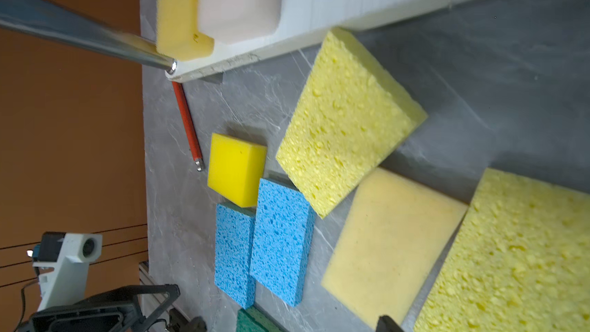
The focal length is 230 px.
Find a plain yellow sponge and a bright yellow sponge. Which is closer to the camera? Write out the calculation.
Plain yellow sponge: pixel (402, 219), depth ~ 16.7 cm
Bright yellow sponge: pixel (237, 157), depth ~ 27.5 cm
Comparison: 16.7 < 27.5
Closer to the camera: plain yellow sponge
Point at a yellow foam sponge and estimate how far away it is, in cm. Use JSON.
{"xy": [523, 313], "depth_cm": 13.3}
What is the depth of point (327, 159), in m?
0.182
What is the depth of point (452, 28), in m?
0.156
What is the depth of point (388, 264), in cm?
17.6
